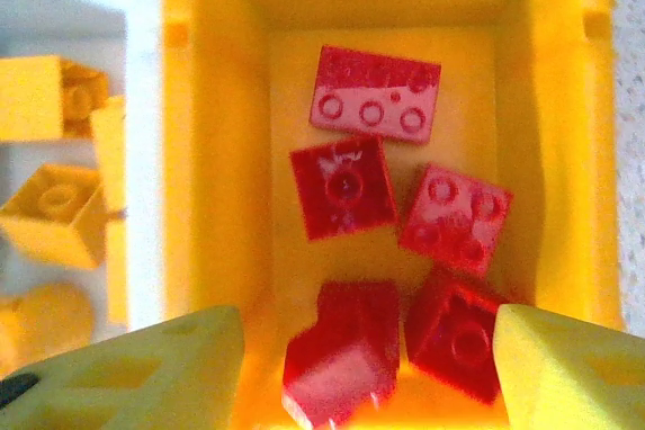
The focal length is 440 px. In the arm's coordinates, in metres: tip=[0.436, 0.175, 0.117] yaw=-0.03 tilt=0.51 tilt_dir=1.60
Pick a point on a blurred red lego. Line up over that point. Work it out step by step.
Blurred red lego: at (343, 346)
Going straight down, the gripper lands at: (375, 256)
Offset right in the image ≈ -0.008 m
Offset up in the image ≈ -0.016 m
Image right, in the arm's axes = (cos(yaw), sin(yaw)) = (cos(-0.03), sin(-0.03)) = (1.000, -0.030)
Image up, in the arm's axes = (-sin(yaw), cos(yaw)) = (0.030, 1.000)
Move = offset right × image right + offset up × image up = -0.008 × (1.000, -0.030) + (-0.016) × (0.030, 1.000) = (-0.008, -0.016) m
New position = tip + move = (0.436, 0.175) + (-0.008, -0.016) = (0.428, 0.159) m
Distance to move = √((-0.008)² + (-0.016)²) = 0.018 m
Lined up already (within 0.02 m)? 0.018 < 0.02, so yes
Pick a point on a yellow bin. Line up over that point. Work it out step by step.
Yellow bin: at (214, 114)
Going straight down, the gripper lands at: (375, 256)
Offset right in the image ≈ -0.045 m
Offset up in the image ≈ 0.052 m
Image right, in the arm's axes = (cos(yaw), sin(yaw)) = (cos(-0.03), sin(-0.03)) = (1.000, -0.030)
Image up, in the arm's axes = (-sin(yaw), cos(yaw)) = (0.030, 1.000)
Move = offset right × image right + offset up × image up = -0.045 × (1.000, -0.030) + 0.052 × (0.030, 1.000) = (-0.043, 0.053) m
New position = tip + move = (0.436, 0.175) + (-0.043, 0.053) = (0.393, 0.228) m
Distance to move = √((-0.043)² + 0.053²) = 0.068 m
Lined up already (within 0.02 m)? 0.068 ≥ 0.02, so no
